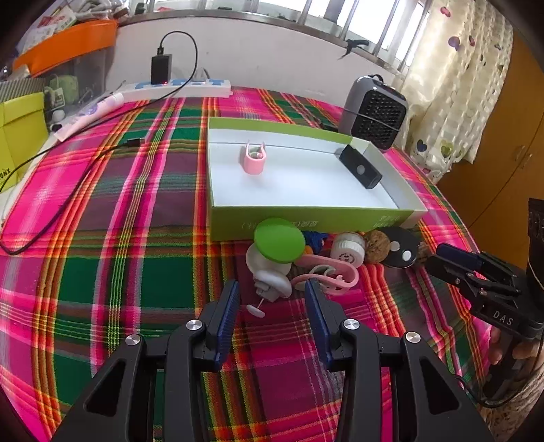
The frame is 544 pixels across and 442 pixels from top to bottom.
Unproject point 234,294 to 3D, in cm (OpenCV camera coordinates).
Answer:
(-1.9, 3.8, 10.3)

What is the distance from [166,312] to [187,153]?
17.1cm

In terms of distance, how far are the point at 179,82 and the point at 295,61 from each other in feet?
1.129

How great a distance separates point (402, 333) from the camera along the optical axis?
0.436ft

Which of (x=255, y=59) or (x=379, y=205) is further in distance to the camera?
(x=255, y=59)

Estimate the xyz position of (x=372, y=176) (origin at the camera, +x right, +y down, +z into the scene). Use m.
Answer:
(0.128, -0.057, 0.242)

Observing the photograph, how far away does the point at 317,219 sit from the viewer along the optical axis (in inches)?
6.26

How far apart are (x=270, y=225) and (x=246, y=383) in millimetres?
100

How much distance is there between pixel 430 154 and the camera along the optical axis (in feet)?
2.101

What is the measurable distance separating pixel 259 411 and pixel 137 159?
9.98 inches

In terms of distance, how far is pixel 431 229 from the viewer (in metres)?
0.245

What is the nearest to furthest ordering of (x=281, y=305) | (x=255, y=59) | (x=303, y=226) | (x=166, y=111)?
(x=281, y=305) → (x=303, y=226) → (x=166, y=111) → (x=255, y=59)

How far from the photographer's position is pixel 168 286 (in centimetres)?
12.1

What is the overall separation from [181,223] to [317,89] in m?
0.622

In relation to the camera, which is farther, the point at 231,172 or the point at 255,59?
the point at 255,59

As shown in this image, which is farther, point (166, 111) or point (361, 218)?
point (166, 111)

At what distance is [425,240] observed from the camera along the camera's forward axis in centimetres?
22.3

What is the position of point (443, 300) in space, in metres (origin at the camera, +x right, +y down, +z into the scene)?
(0.194, 0.087, 0.165)

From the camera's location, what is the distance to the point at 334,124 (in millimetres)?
408

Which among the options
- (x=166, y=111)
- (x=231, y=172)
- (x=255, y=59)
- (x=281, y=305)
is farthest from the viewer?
(x=255, y=59)

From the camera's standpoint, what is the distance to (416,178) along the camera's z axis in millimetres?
354

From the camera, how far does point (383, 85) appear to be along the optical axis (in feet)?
0.853

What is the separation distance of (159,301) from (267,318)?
7.0 cm
